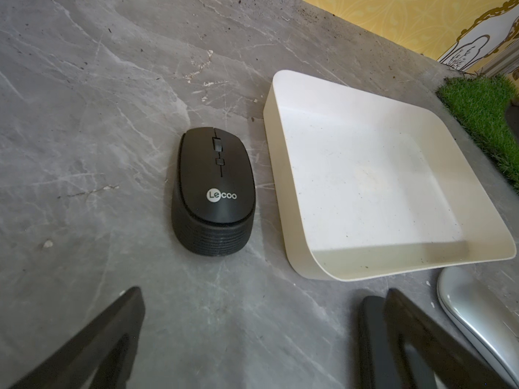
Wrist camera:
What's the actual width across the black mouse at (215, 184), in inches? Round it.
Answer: about 2 inches
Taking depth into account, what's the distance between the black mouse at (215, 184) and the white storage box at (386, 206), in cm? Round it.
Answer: about 20 centimetres
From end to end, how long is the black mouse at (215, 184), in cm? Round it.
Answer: about 9 centimetres
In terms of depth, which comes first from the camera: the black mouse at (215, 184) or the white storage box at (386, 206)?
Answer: the black mouse
